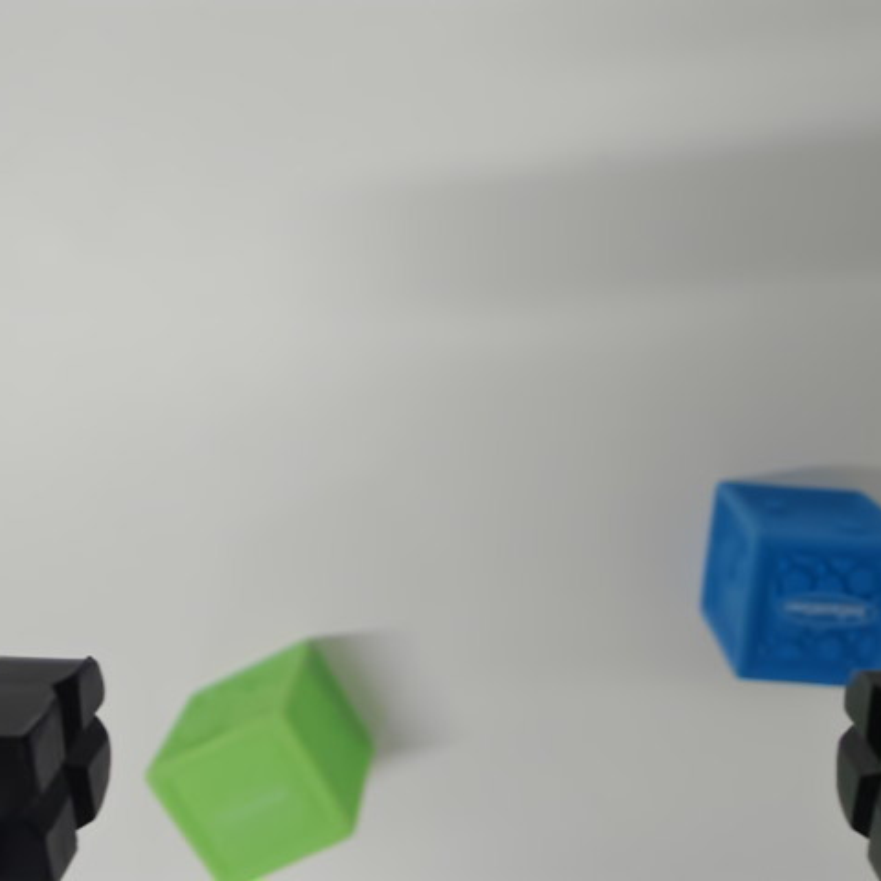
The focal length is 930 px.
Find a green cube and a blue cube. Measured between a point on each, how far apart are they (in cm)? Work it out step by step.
Green cube: at (261, 766), depth ~ 31.9 cm
Blue cube: at (812, 577), depth ~ 29.9 cm
Offset in the image plane ~ 19.3 cm
Depth offset = 31.9 - 29.9 = 2.0 cm
Total distance = sqrt(offset in the image plane**2 + depth offset**2) = sqrt(19.3**2 + 2.0**2) = 19.4 cm
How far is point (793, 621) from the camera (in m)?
0.30
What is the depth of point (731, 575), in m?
0.32
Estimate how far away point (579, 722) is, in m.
0.37
